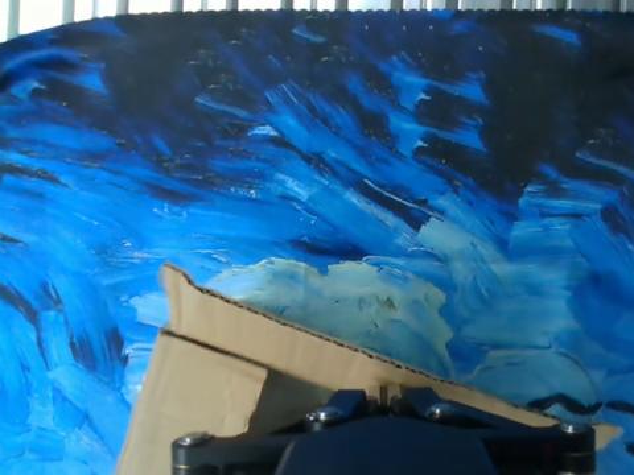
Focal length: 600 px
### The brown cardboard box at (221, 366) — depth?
26.6 centimeters

